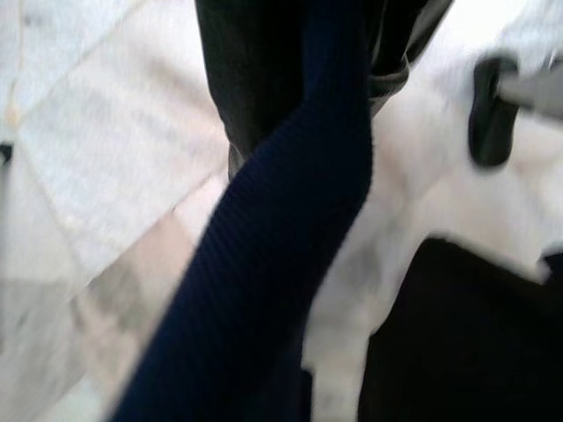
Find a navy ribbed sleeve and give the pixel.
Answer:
(281, 229)

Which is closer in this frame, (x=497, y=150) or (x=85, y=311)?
(x=497, y=150)

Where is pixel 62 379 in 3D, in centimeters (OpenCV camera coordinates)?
(-46.4, 34.2, 73.0)

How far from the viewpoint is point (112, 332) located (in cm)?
70.4

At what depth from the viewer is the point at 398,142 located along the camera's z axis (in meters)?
0.607

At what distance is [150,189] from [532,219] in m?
0.689

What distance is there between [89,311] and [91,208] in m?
0.211

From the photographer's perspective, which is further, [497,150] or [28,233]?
[28,233]

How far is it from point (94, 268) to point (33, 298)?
15.5 cm

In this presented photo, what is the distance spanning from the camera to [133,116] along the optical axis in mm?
643

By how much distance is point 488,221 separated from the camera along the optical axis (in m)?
0.611

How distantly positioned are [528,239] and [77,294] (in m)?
0.859

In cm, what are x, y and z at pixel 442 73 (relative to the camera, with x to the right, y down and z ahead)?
(27.1, -24.4, 58.7)

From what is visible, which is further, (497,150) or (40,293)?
(40,293)

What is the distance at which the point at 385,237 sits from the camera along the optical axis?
628 mm

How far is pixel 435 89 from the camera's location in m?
0.591

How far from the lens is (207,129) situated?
2.083 feet

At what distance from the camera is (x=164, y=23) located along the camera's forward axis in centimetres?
61.8
